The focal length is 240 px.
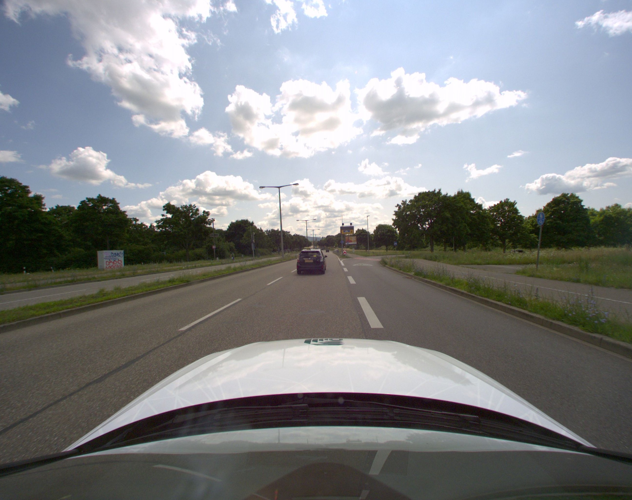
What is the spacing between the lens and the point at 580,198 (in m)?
48.1

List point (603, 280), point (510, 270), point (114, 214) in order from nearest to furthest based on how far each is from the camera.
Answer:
point (603, 280)
point (510, 270)
point (114, 214)

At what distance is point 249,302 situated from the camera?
6.68 m

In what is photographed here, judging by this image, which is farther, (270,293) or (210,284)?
(210,284)

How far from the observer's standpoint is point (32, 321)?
504 cm

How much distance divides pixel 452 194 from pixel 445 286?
39.2 metres

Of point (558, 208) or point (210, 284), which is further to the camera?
point (558, 208)

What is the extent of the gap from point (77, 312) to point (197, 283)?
5089 mm

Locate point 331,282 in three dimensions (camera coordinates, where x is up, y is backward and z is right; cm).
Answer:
(-151, -1068, 51)

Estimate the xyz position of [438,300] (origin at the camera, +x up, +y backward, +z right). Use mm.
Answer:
(-1451, -6748, 3355)

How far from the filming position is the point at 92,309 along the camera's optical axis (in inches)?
245

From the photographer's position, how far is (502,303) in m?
5.89

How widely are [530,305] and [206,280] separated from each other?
1231 cm

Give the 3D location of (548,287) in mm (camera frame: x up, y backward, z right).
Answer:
(-1211, -7543, 7256)

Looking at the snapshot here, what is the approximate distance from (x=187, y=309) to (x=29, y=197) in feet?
171

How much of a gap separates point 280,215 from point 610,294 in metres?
30.9

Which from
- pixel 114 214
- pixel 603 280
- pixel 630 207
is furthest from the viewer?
pixel 630 207

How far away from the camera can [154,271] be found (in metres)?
20.6

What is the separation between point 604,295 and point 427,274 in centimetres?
566

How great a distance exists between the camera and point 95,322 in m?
5.08

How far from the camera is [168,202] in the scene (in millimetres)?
45930

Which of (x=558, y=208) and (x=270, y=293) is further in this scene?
(x=558, y=208)

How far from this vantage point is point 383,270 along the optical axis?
54.3 feet
